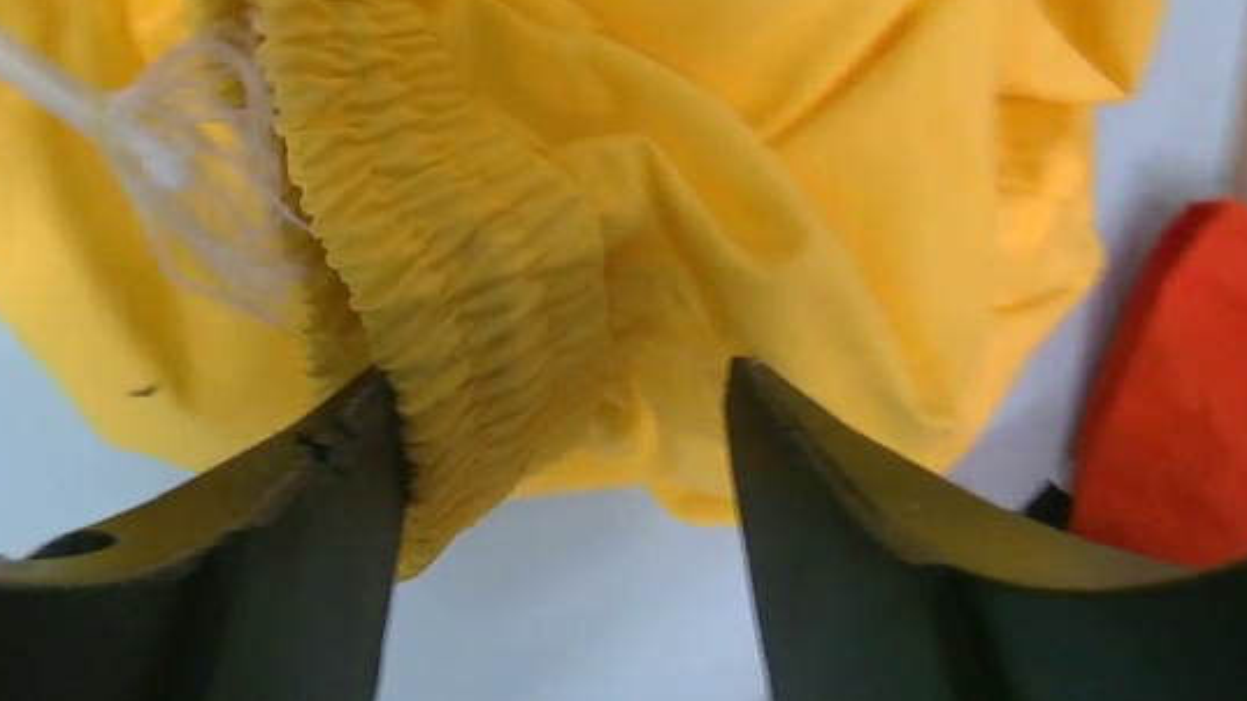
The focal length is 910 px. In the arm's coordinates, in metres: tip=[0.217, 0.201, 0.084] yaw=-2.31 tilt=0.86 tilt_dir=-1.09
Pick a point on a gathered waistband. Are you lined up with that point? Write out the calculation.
Gathered waistband: at (428, 291)
Where the gripper would land if it went straight down: (559, 369)
Offset right in the picture: about -0.025 m
Offset up in the picture: about 0.015 m
Picture right, in the arm's axes = (cos(yaw), sin(yaw)) = (cos(-2.31), sin(-2.31)) = (-0.674, -0.739)
Picture up, in the arm's axes = (-sin(yaw), cos(yaw)) = (0.739, -0.674)
Move = offset right * picture right + offset up * picture up = -0.025 * (-0.674, -0.739) + 0.015 * (0.739, -0.674) = (0.028, 0.008) m
Goal = tip + move = (0.217, 0.201) + (0.028, 0.008) = (0.245, 0.209) m
Distance to move = sqrt(0.028^2 + 0.008^2) = 0.029 m
Lined up (within 0.02 m)? 0.029 >= 0.02, so no
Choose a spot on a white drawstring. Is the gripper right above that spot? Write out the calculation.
White drawstring: at (149, 128)
Where the gripper would land if it went straight down: (559, 369)
Offset right in the picture: about -0.062 m
Offset up in the picture: about 0.040 m
Picture right, in the arm's axes = (cos(yaw), sin(yaw)) = (cos(-2.31), sin(-2.31)) = (-0.674, -0.739)
Picture up, in the arm's axes = (-sin(yaw), cos(yaw)) = (0.739, -0.674)
Move = offset right * picture right + offset up * picture up = -0.062 * (-0.674, -0.739) + 0.040 * (0.739, -0.674) = (0.071, 0.019) m
Goal = tip + move = (0.217, 0.201) + (0.071, 0.019) = (0.288, 0.220) m
Distance to move = sqrt(0.071^2 + 0.019^2) = 0.073 m
Lined up (within 0.02 m)? 0.073 >= 0.02, so no
